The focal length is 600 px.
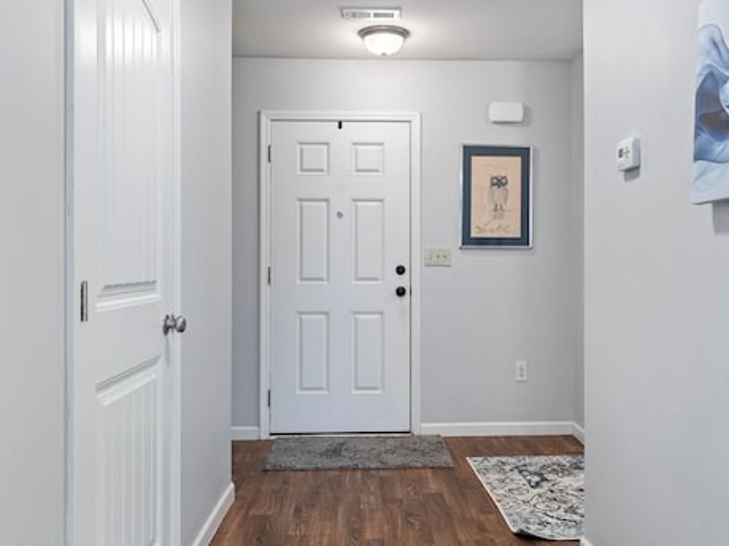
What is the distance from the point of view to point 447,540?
90.4 inches

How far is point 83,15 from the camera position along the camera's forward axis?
1320mm

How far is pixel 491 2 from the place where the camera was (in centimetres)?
296

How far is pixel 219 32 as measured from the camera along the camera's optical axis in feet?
8.57

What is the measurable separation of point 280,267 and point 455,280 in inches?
43.6

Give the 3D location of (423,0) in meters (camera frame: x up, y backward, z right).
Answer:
(1.32, -2.95, 0.29)

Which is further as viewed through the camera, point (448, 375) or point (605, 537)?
point (448, 375)

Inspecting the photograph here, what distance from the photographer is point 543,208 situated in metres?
3.82

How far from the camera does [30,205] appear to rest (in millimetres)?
1143

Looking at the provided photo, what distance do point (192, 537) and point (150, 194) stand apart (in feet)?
3.95

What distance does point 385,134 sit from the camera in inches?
150

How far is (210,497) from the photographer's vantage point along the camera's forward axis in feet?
7.77

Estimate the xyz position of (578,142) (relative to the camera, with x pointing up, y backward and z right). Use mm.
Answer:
(815, -3704, 1337)

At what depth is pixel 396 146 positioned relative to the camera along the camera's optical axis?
150 inches

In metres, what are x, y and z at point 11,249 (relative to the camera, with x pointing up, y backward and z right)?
(0.04, -1.08, -0.61)

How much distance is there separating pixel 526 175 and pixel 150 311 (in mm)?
2750

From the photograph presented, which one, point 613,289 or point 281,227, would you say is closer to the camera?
point 613,289

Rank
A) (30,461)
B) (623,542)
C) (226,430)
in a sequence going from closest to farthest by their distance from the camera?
(30,461) < (623,542) < (226,430)

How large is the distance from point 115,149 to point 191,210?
0.62 meters

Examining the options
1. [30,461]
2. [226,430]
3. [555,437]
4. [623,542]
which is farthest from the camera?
[555,437]

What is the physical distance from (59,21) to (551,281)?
319 cm

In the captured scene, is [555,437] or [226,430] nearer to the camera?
[226,430]

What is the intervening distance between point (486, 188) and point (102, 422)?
2888 mm
